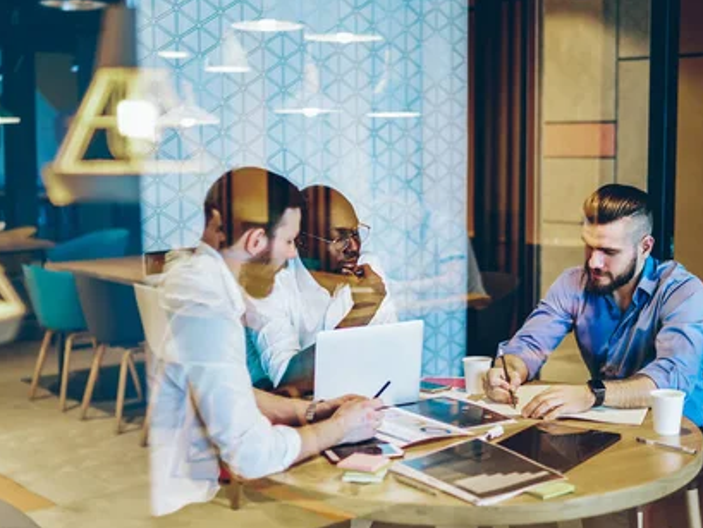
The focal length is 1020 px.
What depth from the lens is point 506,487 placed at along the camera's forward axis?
1.99m

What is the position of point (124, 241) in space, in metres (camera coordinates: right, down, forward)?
(-1.24, -0.12, 5.66)

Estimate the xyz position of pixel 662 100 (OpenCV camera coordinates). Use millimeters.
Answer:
(1256, -660, 4083)

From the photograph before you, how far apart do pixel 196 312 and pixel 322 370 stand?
0.34 metres

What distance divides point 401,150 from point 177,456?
2.51 m

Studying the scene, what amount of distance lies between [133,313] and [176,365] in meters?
2.70

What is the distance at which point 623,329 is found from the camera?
10.1 ft

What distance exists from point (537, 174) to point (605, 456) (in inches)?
112

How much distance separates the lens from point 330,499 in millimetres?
2009

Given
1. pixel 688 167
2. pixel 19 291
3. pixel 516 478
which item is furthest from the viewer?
pixel 688 167

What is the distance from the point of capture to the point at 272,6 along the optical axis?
172 inches

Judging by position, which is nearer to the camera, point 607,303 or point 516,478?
point 516,478

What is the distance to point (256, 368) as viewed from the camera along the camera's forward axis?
336 cm

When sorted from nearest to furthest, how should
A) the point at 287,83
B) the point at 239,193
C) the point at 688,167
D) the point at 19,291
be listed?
the point at 239,193, the point at 287,83, the point at 19,291, the point at 688,167

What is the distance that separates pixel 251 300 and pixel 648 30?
1.99 m

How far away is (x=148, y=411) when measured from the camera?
4.99 m

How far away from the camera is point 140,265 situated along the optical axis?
519 centimetres

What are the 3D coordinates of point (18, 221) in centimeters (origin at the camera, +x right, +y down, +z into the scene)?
(-203, -26, 636)

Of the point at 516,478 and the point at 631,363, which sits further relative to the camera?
the point at 631,363

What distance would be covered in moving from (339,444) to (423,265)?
2.91 metres

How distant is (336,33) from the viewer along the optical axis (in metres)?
4.61

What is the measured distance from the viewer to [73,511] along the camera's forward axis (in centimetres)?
420

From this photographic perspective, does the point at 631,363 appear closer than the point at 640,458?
No
